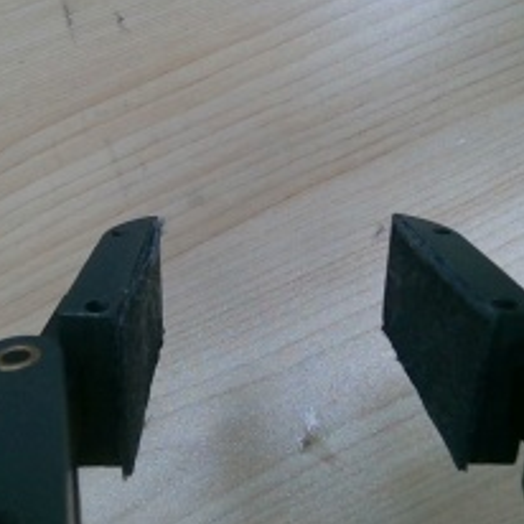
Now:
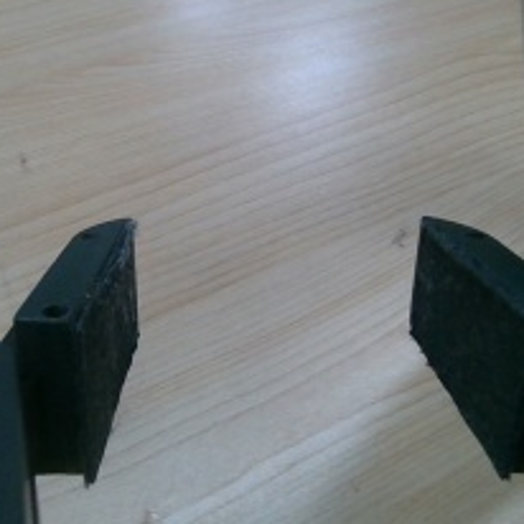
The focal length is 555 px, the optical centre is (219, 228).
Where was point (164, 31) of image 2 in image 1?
out of view
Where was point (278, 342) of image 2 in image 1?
[456, 222]
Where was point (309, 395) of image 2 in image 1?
hidden
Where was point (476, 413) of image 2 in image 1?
on the gripper
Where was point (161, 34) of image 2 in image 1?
out of view
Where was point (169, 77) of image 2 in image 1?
out of view
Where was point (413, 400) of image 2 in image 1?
out of view
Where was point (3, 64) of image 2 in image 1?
out of view
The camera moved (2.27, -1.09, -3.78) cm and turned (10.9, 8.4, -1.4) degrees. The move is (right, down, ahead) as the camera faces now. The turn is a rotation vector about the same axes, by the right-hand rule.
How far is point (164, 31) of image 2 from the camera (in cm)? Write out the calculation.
Match in image 1: out of view, so can't triangulate
Depth by eye ≈ 35.2 cm
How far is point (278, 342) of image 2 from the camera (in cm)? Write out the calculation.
Match in image 1: (456, 222)
Lens distortion: small
Corrected for the turn = (456, 222) rotated by (-10.9, -8.4, 1.4) degrees = (367, 331)
Disparity in x = 367 − 278 = 89 px
Pixels from centre = 367 − 219 = 148 px
Depth = (focal length × move right − pixels from centre × move ahead) ÷ disparity = (555 × 2.27 − 148 × (-3.78)) ÷ 89 = (1259.85 − (-559.44)) ÷ 89 = 1819.29 ÷ 89 = 20.4 cm
